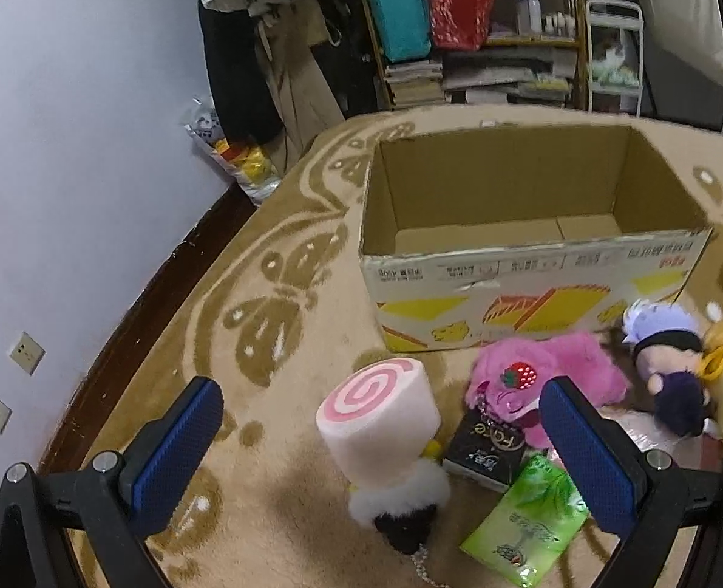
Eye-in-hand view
So how far away from us is the white-haired doll @ (668, 355) in this picture, in inches?

7.3 inches

The green tissue pack @ (527, 522) to the pink fluffy plush @ (533, 367), how far, in inches?

3.6 inches

Need to know the nearer one: the green tissue pack @ (527, 522) or the black packet @ (485, 449).

the green tissue pack

Find the distance between the pink swirl roll plush @ (378, 428) and the camera. (Unit: inches)

7.7 inches

How far is the spot at (469, 269) from where the picture was taken, in inches?

8.2 inches

is the spot at (313, 52) nearer to camera compared to the spot at (200, 320)
(Y/N)

N

how far apart the spot at (141, 359) and the pink swirl roll plush @ (378, 428)
(Unit: inches)

43.5 inches

